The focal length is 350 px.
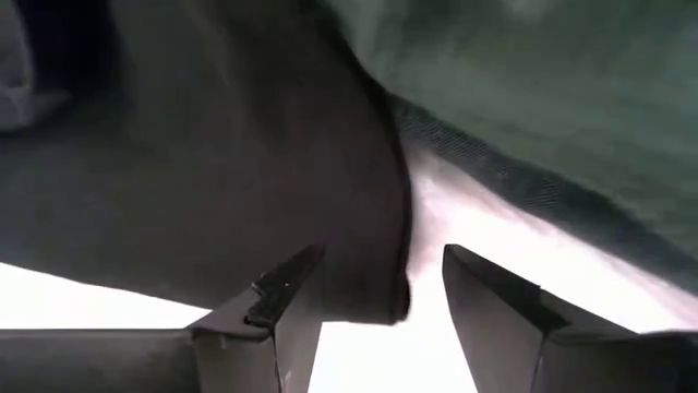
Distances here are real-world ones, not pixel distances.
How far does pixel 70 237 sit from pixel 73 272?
20 millimetres

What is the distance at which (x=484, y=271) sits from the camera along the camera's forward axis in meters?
0.083

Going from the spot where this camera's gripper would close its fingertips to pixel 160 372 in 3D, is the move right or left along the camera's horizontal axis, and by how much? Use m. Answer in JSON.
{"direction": "left", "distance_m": 0.029}

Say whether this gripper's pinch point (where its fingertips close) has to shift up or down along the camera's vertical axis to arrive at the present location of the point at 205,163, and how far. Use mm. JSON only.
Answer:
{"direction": "up", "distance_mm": 36}

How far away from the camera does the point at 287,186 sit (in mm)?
166

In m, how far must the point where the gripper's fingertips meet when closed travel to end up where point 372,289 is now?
0.051

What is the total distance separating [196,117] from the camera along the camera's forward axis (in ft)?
0.594

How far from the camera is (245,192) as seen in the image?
0.568ft

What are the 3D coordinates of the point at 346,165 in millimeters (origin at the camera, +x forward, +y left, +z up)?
(156, 2, 14)

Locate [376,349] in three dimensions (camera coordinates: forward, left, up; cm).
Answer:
(16.2, -1.2, -7.0)

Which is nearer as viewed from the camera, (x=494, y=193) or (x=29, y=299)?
(x=494, y=193)

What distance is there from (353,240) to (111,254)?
5.54 inches

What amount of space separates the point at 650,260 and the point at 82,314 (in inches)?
11.46

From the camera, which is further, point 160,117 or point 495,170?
point 160,117

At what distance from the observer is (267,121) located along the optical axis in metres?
0.164

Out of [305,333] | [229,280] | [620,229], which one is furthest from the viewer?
[229,280]

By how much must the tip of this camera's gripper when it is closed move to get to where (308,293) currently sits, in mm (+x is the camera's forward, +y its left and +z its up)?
(-31, 20, -3)

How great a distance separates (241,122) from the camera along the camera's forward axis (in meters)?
0.171

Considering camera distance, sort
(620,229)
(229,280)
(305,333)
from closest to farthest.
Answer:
(305,333) < (620,229) < (229,280)

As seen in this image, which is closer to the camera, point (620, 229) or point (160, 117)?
point (620, 229)

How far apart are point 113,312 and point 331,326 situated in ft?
0.454

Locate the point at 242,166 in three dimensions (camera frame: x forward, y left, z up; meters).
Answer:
(0.173, 0.053, 0.016)

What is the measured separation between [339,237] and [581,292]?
0.325 feet

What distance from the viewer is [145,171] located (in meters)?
0.190

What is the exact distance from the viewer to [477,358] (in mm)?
83

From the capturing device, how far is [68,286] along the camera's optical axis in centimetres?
21.9

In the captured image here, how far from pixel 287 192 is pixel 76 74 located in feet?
0.469
